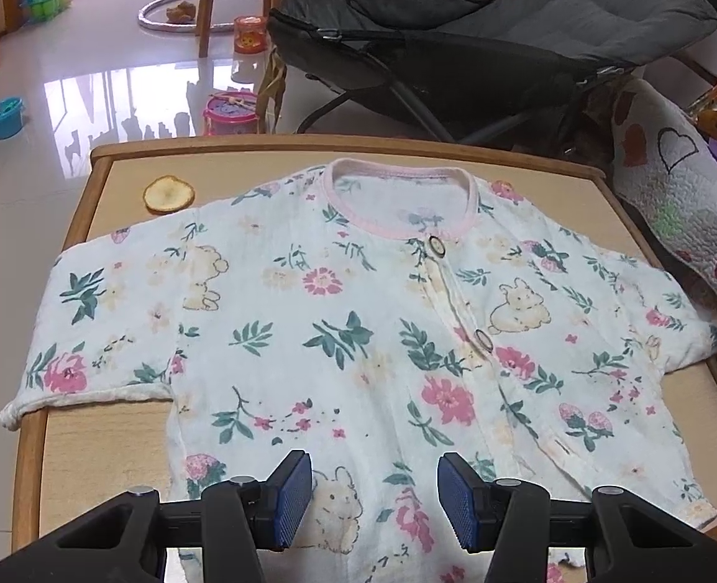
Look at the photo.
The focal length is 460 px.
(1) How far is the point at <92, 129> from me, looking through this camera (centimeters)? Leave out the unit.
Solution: 121.0
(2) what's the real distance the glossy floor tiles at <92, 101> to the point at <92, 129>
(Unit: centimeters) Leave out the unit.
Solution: 21.7
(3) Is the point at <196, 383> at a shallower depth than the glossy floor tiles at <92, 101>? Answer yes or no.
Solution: Yes
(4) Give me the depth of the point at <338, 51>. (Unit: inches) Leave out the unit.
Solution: 24.6
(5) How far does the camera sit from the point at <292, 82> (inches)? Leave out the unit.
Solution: 58.9
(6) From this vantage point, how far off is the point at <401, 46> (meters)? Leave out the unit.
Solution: 0.631
